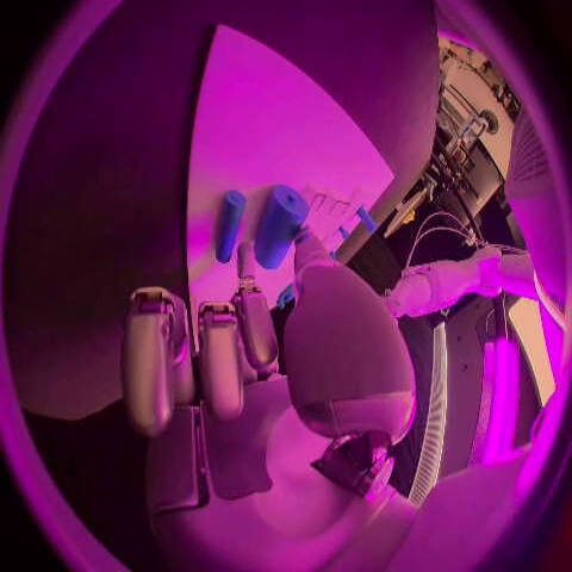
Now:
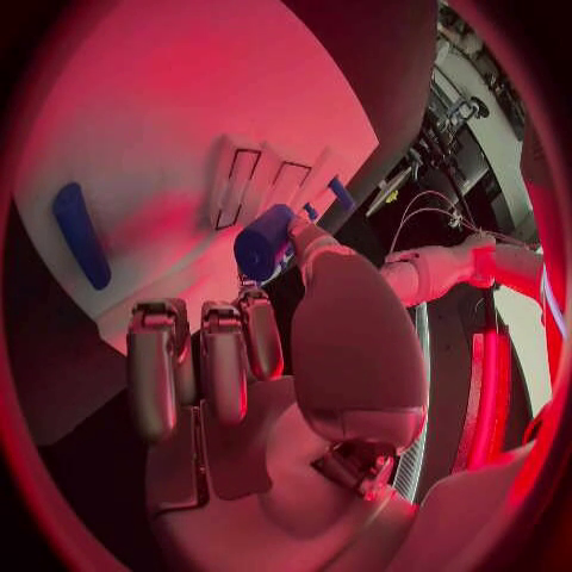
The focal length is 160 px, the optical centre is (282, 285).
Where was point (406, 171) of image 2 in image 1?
[422, 192]
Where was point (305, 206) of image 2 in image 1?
[339, 229]
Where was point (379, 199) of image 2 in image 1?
[397, 220]
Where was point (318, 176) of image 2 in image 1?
[349, 207]
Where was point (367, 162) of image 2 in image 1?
[385, 192]
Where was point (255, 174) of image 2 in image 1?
[320, 208]
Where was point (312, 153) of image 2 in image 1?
[348, 192]
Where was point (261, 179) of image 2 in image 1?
[322, 211]
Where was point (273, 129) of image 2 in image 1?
[329, 180]
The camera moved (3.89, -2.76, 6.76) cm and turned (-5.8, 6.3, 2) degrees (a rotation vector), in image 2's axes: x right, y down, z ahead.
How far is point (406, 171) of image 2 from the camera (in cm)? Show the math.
Match in image 1: (422, 192)
Lens distortion: too large to triangulate
Depth by eye ≈ 103.3 cm
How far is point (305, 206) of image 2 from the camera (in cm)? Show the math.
Match in image 1: (339, 229)
Lens distortion: too large to triangulate
Depth by eye ≈ 21.0 cm
